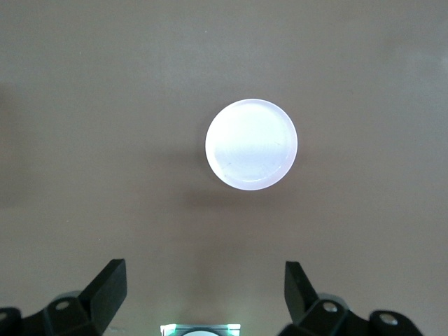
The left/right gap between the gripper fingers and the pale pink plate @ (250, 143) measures 66 mm right.
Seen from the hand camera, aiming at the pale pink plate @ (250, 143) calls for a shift up.
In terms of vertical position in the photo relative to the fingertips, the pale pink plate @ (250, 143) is further up.
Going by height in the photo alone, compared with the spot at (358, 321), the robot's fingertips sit higher.
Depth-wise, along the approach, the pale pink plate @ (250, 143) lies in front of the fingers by 403 mm.
